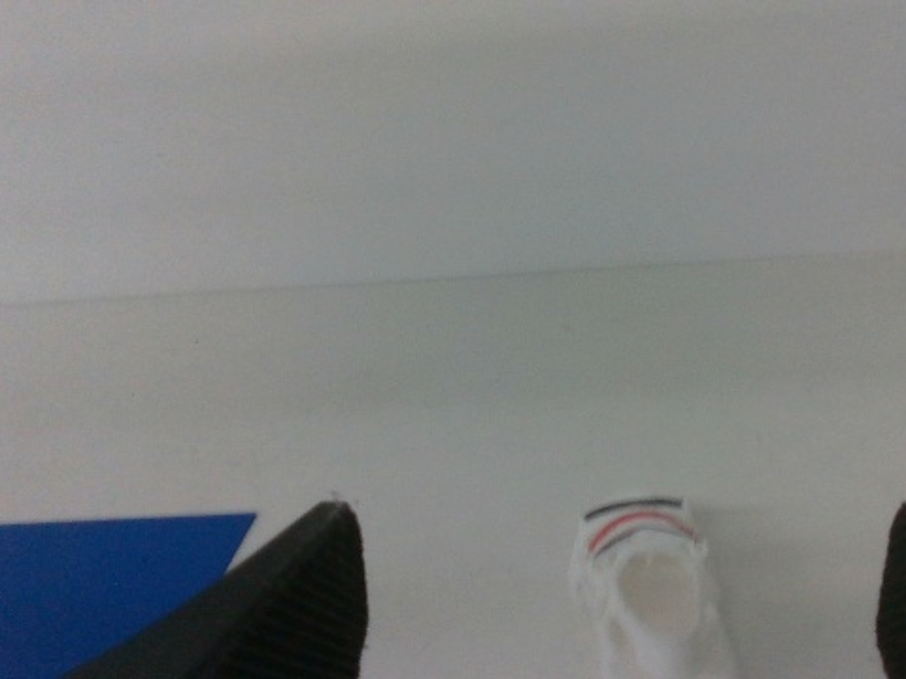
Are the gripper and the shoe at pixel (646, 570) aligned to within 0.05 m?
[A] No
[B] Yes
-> A
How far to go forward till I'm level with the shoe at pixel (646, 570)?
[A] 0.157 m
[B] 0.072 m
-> A
